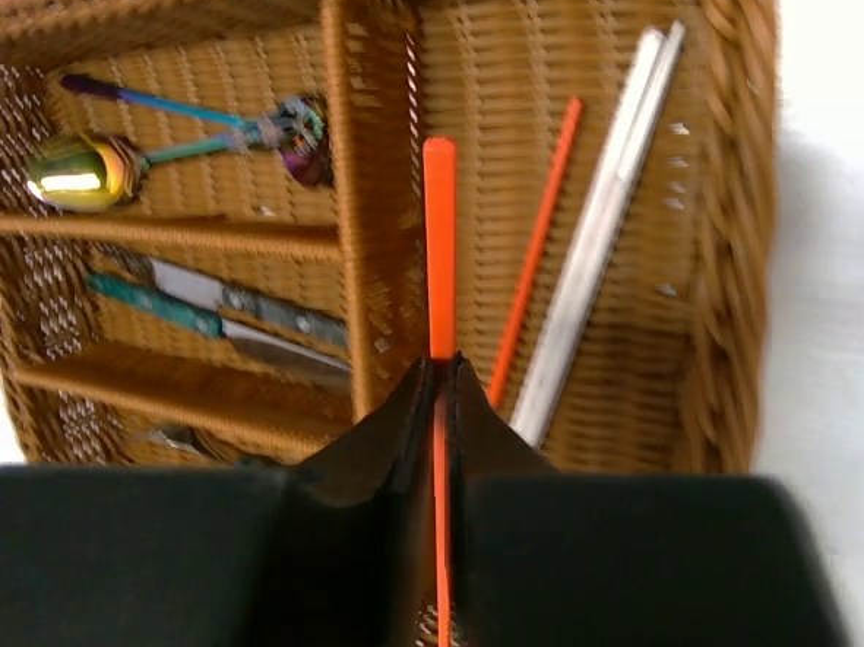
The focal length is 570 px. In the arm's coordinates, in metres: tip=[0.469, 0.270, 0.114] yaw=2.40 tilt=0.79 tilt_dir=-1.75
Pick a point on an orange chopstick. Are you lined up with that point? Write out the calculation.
Orange chopstick: at (440, 254)
Spot straight below the gripper: (554, 305)
Error right in the image ≈ 0.006 m (measured parallel to the ground, though from here the point appears left of the landing spot)
Error up in the image ≈ 0.033 m
Image right, in the arm's axes = (cos(yaw), sin(yaw)) = (cos(2.40), sin(2.40)) = (-0.737, 0.675)
Image up, in the arm's axes = (-sin(yaw), cos(yaw)) = (-0.675, -0.737)
Move = error right × image right + error up × image up = 0.006 × (-0.737, 0.675) + 0.033 × (-0.675, -0.737) = (-0.027, -0.020) m
Target = tip + move = (0.469, 0.270) + (-0.027, -0.020) = (0.442, 0.250) m
Distance to move = √((-0.027)² + (-0.020)²) = 0.034 m
Lined up (within 0.02 m)? 0.034 ≥ 0.02, so no
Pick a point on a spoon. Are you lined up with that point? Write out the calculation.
Spoon: at (73, 174)
Spot straight below the gripper: (554, 305)
Error right in the image ≈ -0.258 m
Error up in the image ≈ 0.046 m
Image right, in the arm's axes = (cos(yaw), sin(yaw)) = (cos(2.40), sin(2.40)) = (-0.737, 0.675)
Image up, in the arm's axes = (-sin(yaw), cos(yaw)) = (-0.675, -0.737)
Move = error right × image right + error up × image up = -0.258 × (-0.737, 0.675) + 0.046 × (-0.675, -0.737) = (0.159, -0.208) m
Target = tip + move = (0.469, 0.270) + (0.159, -0.208) = (0.628, 0.062) m
Distance to move = √(0.159² + (-0.208)²) = 0.262 m
Lined up (within 0.02 m)? 0.262 ≥ 0.02, so no
